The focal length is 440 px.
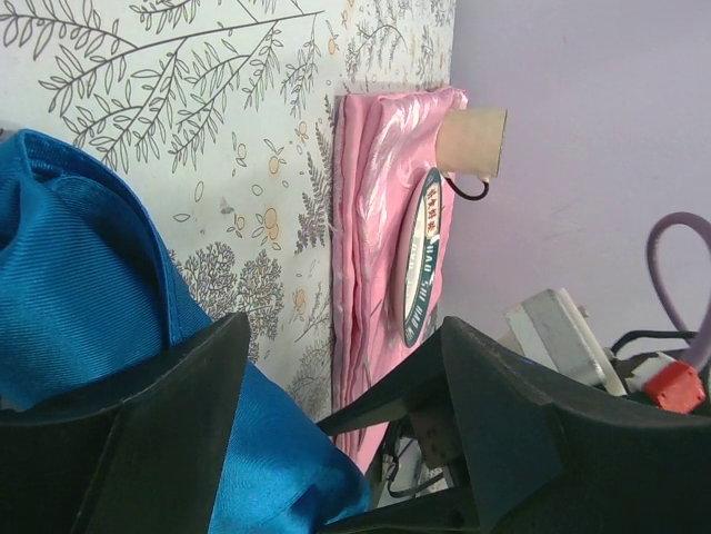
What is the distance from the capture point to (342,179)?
263 mm

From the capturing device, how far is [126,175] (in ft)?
0.398

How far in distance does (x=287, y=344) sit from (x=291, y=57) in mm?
143

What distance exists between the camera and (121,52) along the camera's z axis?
0.114 meters

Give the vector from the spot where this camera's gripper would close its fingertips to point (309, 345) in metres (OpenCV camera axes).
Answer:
(-0.022, 0.028, 0.119)

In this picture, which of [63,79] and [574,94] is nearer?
[63,79]

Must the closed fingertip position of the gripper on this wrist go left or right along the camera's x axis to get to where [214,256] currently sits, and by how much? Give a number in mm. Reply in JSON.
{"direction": "left", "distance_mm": 49}

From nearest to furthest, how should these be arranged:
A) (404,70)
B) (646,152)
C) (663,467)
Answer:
1. (663,467)
2. (404,70)
3. (646,152)

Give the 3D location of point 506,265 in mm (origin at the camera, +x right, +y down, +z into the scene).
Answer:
(283, -10, 773)

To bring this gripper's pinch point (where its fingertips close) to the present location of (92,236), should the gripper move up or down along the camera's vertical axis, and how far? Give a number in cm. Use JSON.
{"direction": "up", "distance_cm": 2.6}

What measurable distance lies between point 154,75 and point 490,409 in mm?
128

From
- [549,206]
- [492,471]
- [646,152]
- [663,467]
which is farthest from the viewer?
[549,206]

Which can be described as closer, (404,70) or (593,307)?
(404,70)

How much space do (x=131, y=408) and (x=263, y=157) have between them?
137mm

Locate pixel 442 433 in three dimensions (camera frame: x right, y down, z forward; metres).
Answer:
(0.056, 0.094, 0.252)

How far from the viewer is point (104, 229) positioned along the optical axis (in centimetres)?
10.6

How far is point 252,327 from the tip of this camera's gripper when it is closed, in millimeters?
66

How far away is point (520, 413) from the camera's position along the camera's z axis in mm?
83

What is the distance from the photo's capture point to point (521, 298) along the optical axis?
31.12 inches

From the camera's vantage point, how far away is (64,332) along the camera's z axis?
0.094 meters

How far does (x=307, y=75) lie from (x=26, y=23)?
0.459 feet

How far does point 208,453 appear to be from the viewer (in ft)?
0.364

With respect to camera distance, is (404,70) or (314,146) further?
(404,70)

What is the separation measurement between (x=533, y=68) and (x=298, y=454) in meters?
0.656

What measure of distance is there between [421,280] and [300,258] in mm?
342

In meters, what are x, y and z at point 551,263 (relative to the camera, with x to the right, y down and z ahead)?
(0.351, -0.014, 0.744)

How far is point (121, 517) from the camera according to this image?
0.072m
